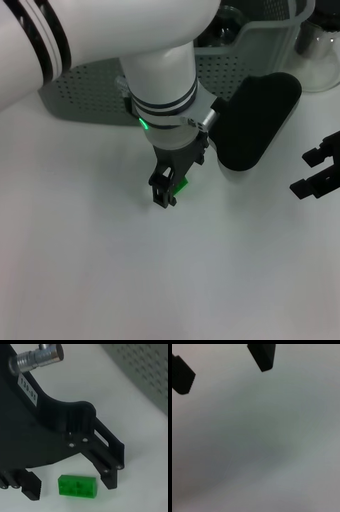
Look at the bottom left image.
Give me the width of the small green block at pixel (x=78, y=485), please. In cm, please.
~1.8 cm
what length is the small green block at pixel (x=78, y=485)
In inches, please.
~1.3 in
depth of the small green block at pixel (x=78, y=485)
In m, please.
~0.321 m
